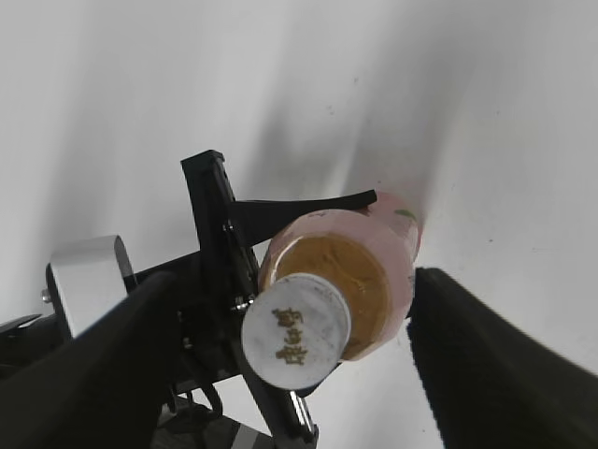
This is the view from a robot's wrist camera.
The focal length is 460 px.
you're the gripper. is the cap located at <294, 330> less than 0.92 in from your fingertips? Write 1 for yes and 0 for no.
1

